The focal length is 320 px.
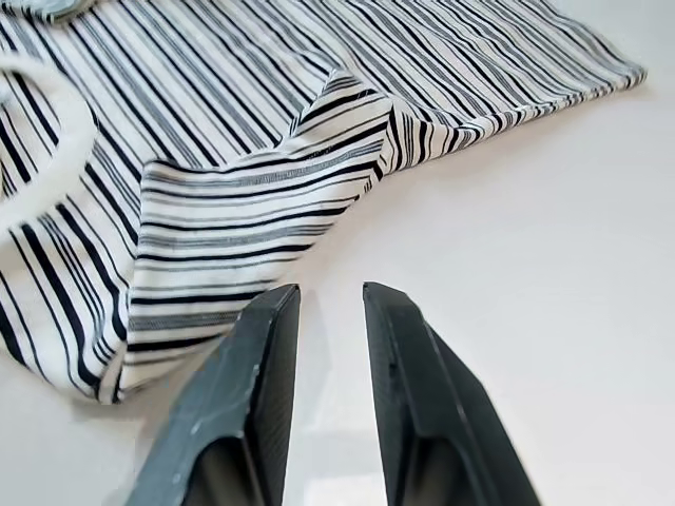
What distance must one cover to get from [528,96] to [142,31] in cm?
26.5

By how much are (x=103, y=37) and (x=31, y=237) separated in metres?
0.148

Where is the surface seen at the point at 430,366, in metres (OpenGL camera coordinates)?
(0.019, -0.019, -0.063)

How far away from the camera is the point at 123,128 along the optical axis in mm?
174

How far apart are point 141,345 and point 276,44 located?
0.680 ft

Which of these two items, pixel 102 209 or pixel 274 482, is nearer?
pixel 274 482

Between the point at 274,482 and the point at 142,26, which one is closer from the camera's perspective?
the point at 274,482

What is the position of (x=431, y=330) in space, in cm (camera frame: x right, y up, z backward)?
(2.1, -1.3, -7.0)

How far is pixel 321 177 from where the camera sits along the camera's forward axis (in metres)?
0.160

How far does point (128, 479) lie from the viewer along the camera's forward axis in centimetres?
11.6

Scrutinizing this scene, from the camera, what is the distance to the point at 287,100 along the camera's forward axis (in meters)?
0.196

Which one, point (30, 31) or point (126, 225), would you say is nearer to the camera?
point (126, 225)

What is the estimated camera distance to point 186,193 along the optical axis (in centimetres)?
15.2

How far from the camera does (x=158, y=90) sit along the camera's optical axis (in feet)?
0.616

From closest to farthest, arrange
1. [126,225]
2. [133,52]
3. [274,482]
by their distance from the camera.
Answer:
1. [274,482]
2. [126,225]
3. [133,52]

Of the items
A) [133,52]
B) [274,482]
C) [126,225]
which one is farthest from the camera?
[133,52]

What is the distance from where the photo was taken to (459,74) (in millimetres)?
227

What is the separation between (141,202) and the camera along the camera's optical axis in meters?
0.147

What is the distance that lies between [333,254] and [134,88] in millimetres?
154

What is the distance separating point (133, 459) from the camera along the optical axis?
0.118 meters

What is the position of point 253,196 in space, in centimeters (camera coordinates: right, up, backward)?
(-4.0, 3.6, -15.6)

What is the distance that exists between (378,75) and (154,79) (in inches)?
5.50

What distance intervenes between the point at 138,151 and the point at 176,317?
101 millimetres
